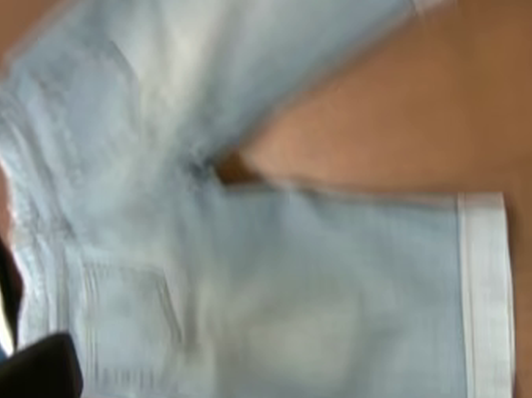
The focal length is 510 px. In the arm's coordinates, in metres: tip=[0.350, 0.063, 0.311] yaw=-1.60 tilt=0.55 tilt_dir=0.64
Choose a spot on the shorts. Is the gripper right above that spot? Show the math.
Shorts: at (279, 312)
Spot straight below the gripper: (484, 214)
Error right in the picture ~ -0.180 m
Error up in the picture ~ -0.098 m
Picture right, in the arm's axes = (cos(yaw), sin(yaw)) = (cos(-1.60), sin(-1.60)) = (-0.029, -1.000)
Picture up, in the arm's axes = (-sin(yaw), cos(yaw)) = (1.000, -0.029)
Move = error right * picture right + error up * picture up = -0.180 * (-0.029, -1.000) + (-0.098) * (1.000, -0.029) = (-0.093, 0.183) m
Goal = tip + move = (0.350, 0.063) + (-0.093, 0.183) = (0.257, 0.246) m
Length of the move = sqrt((-0.093)**2 + 0.183**2) = 0.205 m
Lined up (within 0.02 m)? 0.205 >= 0.02, so no
